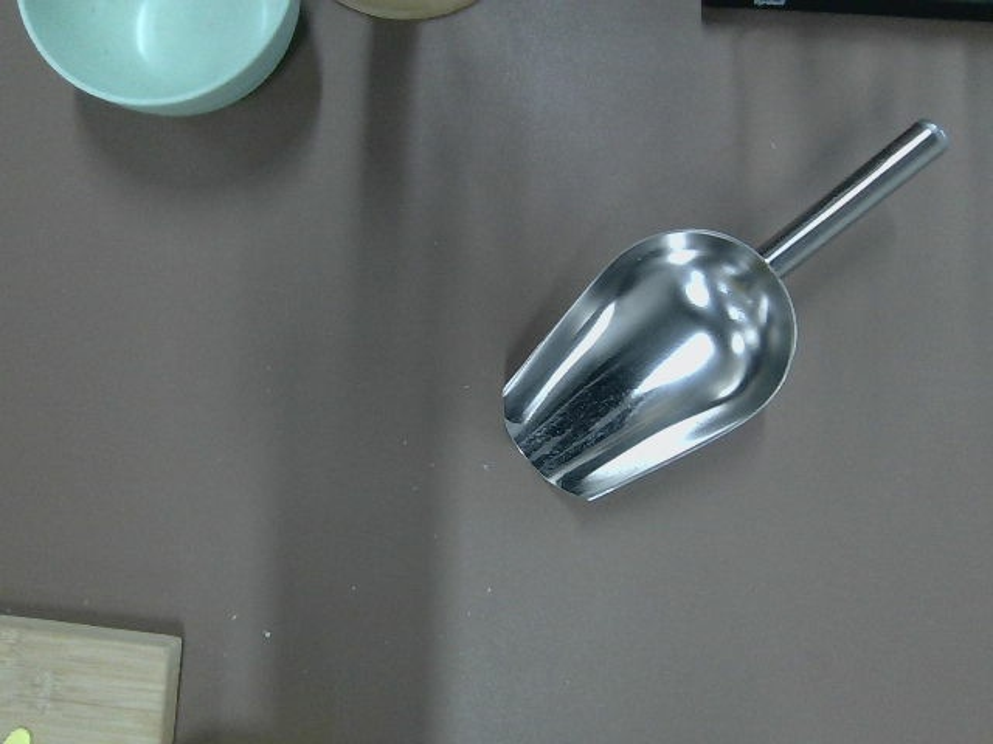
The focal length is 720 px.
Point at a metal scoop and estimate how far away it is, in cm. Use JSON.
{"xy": [674, 347], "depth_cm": 34.9}
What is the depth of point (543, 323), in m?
0.378
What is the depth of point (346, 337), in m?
0.381
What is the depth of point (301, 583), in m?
0.376
